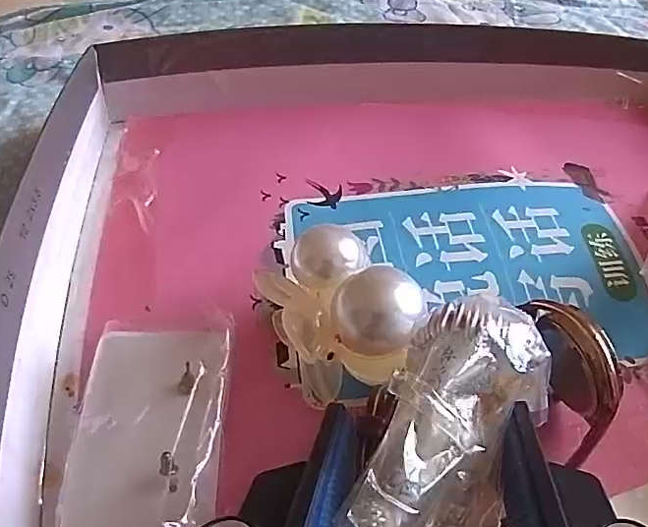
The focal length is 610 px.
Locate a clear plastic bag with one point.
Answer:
(440, 429)

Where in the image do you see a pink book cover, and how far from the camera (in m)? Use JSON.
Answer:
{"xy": [425, 144], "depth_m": 0.237}

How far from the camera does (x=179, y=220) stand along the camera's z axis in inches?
8.21

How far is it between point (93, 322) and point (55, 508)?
0.061 metres

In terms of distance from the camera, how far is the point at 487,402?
0.111 m

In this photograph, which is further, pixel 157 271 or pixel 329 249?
pixel 157 271

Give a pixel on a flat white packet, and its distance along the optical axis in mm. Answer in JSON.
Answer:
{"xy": [149, 429], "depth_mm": 142}

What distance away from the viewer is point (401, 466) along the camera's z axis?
0.099 m

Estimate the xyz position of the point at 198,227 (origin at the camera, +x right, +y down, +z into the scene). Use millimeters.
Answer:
(-44, -12, 206)

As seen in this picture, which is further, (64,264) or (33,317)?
(64,264)

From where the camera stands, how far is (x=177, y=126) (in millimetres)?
243

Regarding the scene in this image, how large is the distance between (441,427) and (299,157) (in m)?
0.147

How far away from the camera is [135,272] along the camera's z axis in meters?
0.193

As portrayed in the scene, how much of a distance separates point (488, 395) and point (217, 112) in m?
0.181

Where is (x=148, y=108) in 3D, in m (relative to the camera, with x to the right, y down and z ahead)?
(-0.076, -0.065, 0.245)

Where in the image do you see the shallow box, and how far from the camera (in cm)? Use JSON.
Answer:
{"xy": [31, 281], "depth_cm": 16.5}

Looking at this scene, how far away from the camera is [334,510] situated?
0.295 feet

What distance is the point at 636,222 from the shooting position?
207mm

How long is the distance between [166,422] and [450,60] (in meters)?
0.189

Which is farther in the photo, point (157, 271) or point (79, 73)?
point (79, 73)

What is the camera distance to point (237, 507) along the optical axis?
0.140m
